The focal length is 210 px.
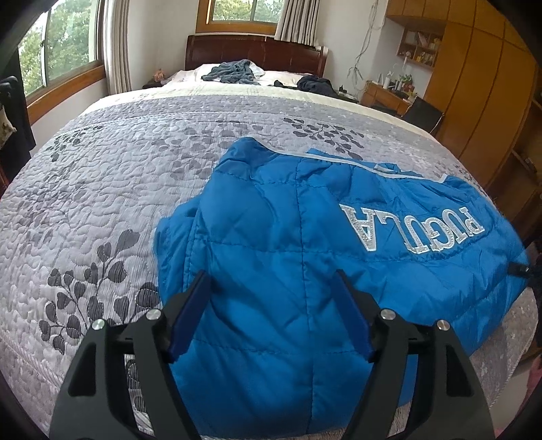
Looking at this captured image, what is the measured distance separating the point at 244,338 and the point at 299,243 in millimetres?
69

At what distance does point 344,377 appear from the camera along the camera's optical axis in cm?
8.8

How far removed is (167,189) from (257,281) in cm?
16.7

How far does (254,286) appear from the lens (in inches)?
4.49

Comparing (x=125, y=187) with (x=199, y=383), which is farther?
(x=125, y=187)

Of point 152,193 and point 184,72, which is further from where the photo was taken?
point 184,72

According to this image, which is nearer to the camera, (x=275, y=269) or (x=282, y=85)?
(x=275, y=269)

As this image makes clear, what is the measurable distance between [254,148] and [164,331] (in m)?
0.18

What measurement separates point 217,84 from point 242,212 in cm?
64.5

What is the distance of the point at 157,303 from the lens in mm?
138

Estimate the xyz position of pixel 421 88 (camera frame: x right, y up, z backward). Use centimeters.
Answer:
(201.2, 185.1, -183.1)

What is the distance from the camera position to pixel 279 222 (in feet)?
0.46

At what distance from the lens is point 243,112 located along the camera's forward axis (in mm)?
386

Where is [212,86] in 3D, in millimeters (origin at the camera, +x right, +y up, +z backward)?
(-189, 437, -539)

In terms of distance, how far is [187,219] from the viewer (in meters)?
0.14

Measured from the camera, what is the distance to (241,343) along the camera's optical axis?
0.319ft

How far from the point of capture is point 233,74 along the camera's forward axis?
1.68 m
